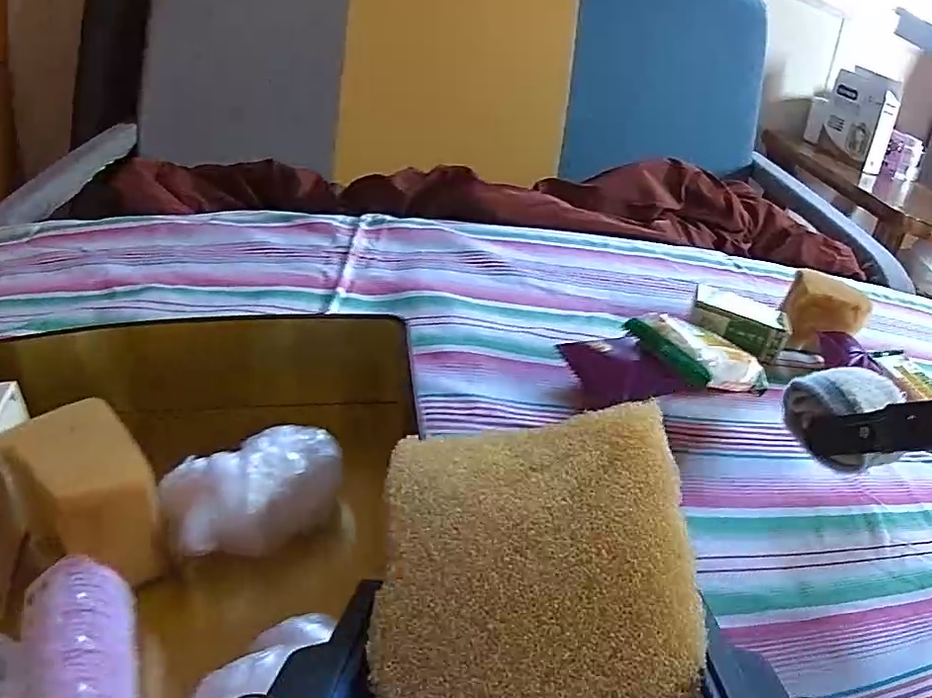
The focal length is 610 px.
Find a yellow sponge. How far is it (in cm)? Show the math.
Location: (537, 624)
Edges: (370, 628), (692, 576)
Size in the image = sqrt((692 - 370)^2 + (628 - 576)^2) = 326 px
Actual size ≈ 5.3 cm
Distance = focal length * actual size / size in the image = 610 * 5.3 / 326 = 9.9 cm
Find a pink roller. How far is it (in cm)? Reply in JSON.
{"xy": [70, 673], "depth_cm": 13.2}
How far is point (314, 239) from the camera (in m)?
0.440
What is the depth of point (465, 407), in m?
0.310
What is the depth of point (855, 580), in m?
0.260
